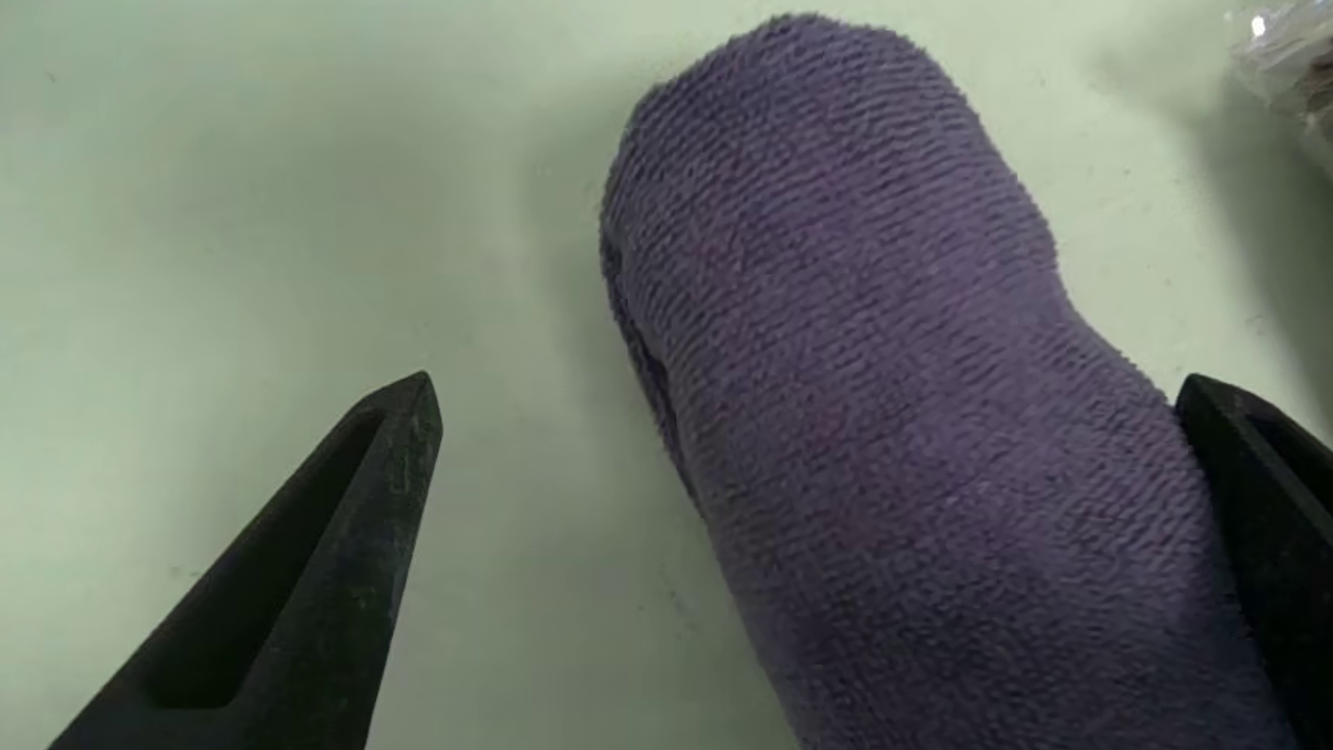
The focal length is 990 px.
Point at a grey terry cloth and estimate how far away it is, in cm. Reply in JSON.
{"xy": [931, 453], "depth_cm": 9.9}
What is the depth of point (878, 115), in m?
0.105
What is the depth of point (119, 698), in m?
0.074
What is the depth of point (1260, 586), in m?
0.100
